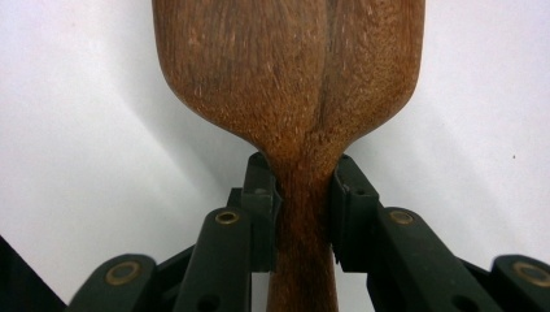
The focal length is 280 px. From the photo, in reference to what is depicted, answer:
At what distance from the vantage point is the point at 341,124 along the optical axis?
6.4 centimetres

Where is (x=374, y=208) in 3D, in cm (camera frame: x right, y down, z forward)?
(2.4, 1.3, 6.8)

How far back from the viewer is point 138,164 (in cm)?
10.3

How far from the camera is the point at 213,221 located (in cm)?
6.4

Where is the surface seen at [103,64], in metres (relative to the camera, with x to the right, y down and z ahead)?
(-0.062, -0.033, 0.101)

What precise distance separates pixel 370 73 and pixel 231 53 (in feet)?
0.100

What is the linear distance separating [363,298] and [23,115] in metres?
0.140

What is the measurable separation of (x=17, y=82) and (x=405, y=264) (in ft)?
0.427

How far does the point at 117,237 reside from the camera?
0.102 meters

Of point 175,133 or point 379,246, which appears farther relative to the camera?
point 175,133

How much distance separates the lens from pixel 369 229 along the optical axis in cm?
6.9

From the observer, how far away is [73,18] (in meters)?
0.100

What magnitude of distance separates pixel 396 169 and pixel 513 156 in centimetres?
5.9

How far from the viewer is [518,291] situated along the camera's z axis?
0.051 m

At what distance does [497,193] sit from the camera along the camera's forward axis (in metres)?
0.127

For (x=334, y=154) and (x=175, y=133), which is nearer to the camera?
(x=334, y=154)

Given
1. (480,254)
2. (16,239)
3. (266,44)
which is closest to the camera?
(266,44)

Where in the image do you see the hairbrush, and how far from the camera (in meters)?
[292,83], 0.062 meters
